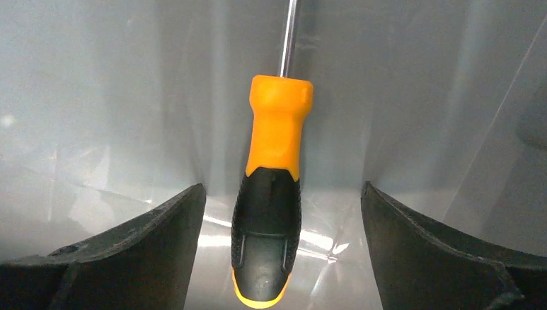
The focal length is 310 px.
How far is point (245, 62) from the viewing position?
138mm

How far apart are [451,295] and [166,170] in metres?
0.130

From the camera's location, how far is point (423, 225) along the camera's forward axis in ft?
0.307

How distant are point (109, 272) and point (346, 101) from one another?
113mm

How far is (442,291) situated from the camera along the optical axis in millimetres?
71

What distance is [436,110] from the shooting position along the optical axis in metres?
0.140

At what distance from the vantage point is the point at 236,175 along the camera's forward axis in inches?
5.99

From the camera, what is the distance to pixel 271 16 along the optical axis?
0.132 meters

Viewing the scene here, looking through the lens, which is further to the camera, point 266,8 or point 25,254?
point 25,254

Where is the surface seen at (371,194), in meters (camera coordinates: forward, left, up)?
(0.131, -0.042, -0.017)

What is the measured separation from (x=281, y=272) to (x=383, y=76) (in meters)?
0.098

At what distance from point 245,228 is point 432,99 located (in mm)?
103

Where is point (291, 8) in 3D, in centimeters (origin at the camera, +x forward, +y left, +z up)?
(13.0, -0.8, 6.2)

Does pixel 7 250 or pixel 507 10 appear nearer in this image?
pixel 507 10

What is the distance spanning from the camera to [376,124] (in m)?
0.142

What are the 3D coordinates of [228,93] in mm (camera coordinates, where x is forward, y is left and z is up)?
(142, 20, 28)

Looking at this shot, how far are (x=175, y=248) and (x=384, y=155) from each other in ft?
0.334

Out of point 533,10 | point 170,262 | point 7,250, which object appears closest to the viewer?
point 170,262

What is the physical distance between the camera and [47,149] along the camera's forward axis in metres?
0.153

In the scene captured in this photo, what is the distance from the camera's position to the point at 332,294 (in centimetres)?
16.8

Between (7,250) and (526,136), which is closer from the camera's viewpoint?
(526,136)

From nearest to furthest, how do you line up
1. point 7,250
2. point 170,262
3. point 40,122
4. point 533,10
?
1. point 170,262
2. point 533,10
3. point 40,122
4. point 7,250

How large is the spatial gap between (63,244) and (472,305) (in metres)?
0.189
